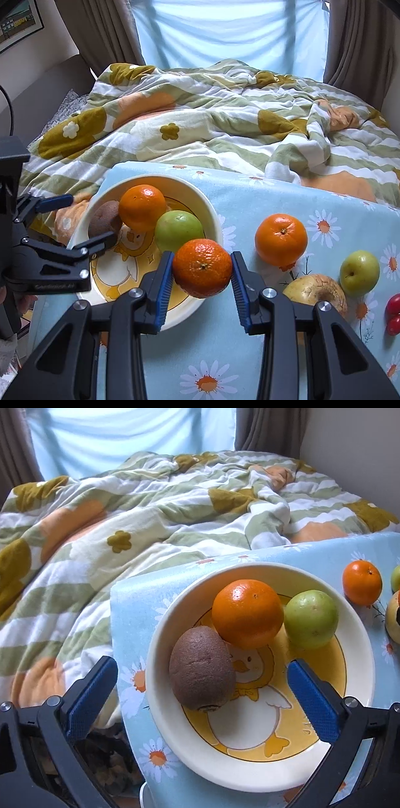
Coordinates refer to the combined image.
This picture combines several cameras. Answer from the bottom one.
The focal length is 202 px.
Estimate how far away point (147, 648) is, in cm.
18.3
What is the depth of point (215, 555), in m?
0.447
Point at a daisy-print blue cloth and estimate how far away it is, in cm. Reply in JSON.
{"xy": [352, 554], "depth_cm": 25.1}
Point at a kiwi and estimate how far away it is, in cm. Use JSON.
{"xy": [202, 669], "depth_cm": 13.0}
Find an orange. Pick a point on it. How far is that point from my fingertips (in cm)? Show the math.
Where the fingertips would meet: pixel (202, 653), depth ~ 13.1 cm
Orange: pixel (247, 613), depth ~ 14.1 cm
Forward = object depth - fingertip depth = 14.1 - 13.1 = 1.0 cm
Right of the fingertips ~ 3.2 cm
Down from the fingertips ~ -2.6 cm
Straight-line distance = sqrt(forward**2 + right**2 + down**2) = sqrt(1.0**2 + 3.2**2 + (-2.6)**2) = 4.2 cm
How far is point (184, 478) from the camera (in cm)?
76.6
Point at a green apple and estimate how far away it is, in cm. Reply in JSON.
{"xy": [311, 620], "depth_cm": 14.1}
